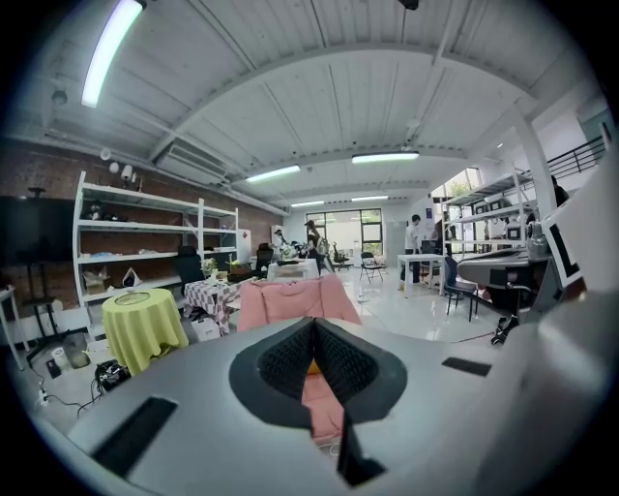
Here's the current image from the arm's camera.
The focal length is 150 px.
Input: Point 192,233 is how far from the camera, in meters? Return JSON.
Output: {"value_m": 2.589}
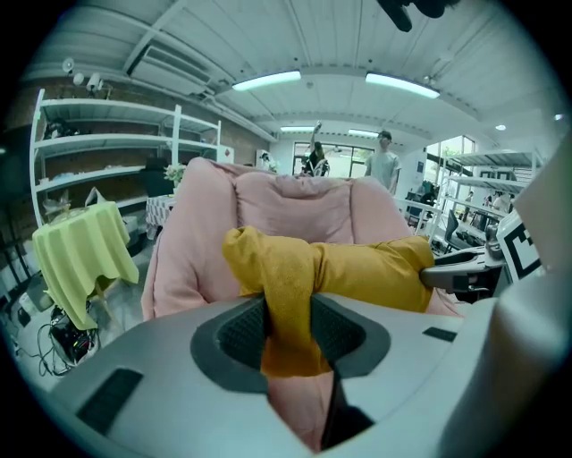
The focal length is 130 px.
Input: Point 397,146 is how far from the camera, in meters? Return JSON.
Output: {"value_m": 3.836}
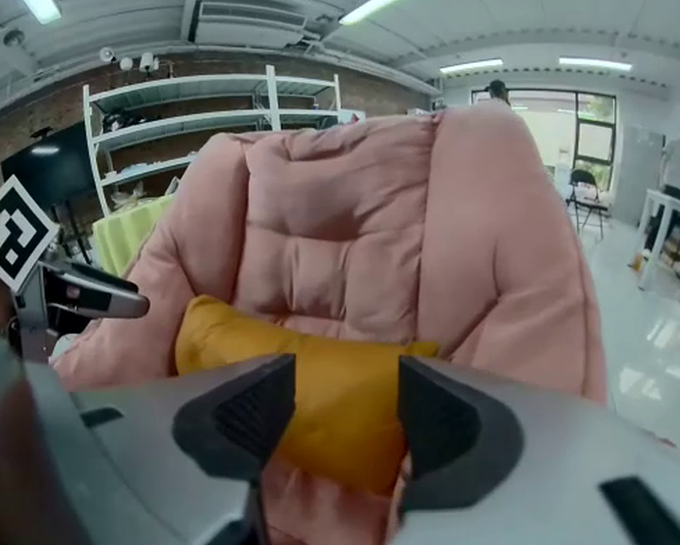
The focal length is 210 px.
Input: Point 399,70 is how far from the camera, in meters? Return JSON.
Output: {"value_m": 3.013}
